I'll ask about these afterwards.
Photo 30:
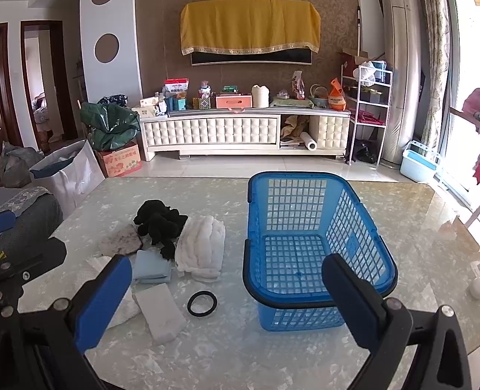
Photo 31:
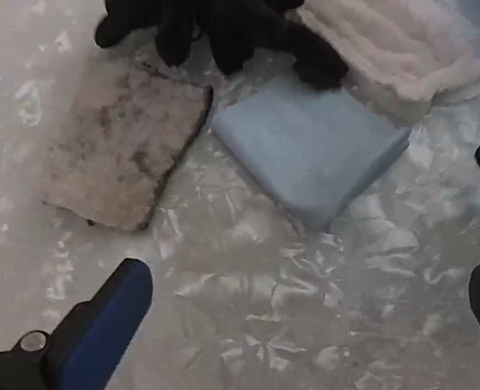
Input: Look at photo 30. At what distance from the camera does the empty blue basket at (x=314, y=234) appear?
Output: Looks like 1.4 ft.
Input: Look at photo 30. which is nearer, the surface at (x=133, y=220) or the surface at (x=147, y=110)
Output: I'd say the surface at (x=133, y=220).
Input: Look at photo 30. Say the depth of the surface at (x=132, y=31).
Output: The camera is 4.9 ft from the surface at (x=132, y=31).
